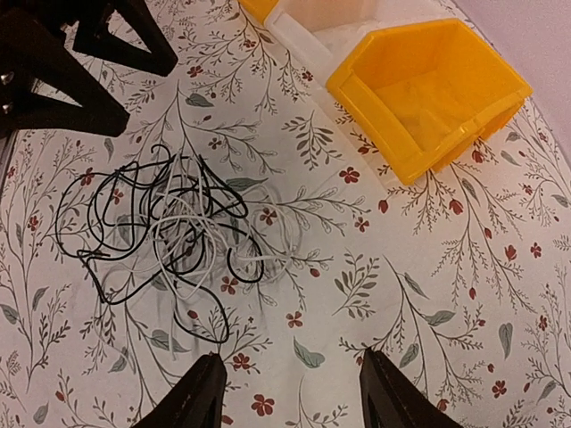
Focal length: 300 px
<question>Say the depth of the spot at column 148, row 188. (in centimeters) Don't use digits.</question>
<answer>twenty-five centimetres</answer>
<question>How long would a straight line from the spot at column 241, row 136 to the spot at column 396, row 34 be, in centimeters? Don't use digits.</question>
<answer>seventeen centimetres</answer>
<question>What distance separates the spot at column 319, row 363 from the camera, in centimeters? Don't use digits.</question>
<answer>twenty centimetres</answer>
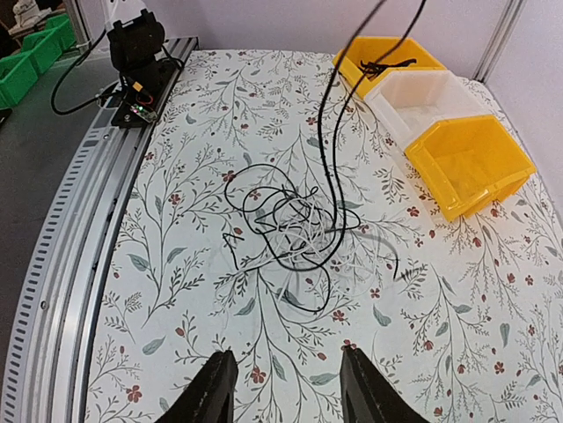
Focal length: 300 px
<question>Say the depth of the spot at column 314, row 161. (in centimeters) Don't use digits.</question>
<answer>forty-one centimetres</answer>
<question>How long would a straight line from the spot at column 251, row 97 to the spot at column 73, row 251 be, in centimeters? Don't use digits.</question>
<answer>thirty-six centimetres</answer>
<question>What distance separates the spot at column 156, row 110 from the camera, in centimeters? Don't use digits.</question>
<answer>forty-six centimetres</answer>
